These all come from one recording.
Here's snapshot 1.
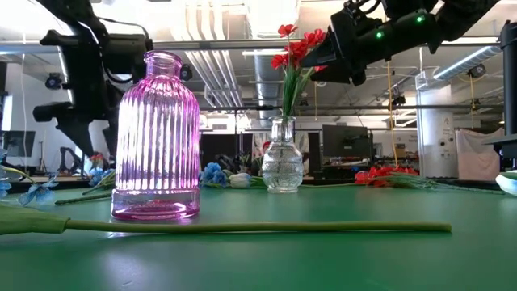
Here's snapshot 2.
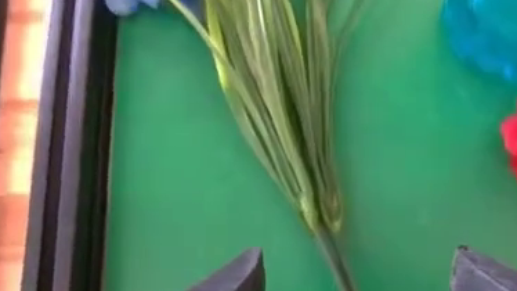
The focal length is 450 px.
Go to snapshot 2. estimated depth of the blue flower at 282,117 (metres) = 0.171
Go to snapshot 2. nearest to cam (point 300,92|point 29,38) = point 300,92
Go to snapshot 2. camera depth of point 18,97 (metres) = 0.219
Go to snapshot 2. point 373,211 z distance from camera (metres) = 0.171
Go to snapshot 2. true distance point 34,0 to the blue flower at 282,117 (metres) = 0.138
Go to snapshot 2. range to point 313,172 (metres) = 0.170
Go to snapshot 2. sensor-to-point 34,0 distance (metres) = 0.229
